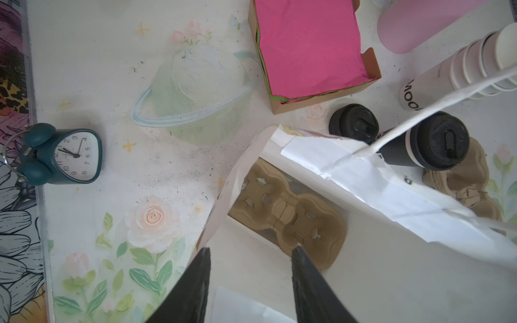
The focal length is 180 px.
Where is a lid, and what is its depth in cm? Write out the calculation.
Position in the image: (354, 123)
Opposite edges: (332, 115), (378, 128)
Apparent size = √((378 - 332)² + (128 - 115)²) = 48 px
Real size ≈ 9.1 cm
Distance = focal length · real size / apparent size = 180 · 9.1 / 48 = 34.1 cm
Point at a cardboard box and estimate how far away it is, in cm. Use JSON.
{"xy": [279, 106], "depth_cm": 33.7}
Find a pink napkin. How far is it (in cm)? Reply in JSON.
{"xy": [309, 45], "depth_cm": 35.2}
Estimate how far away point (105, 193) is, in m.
0.329
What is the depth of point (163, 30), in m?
0.364
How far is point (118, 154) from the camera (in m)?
0.337
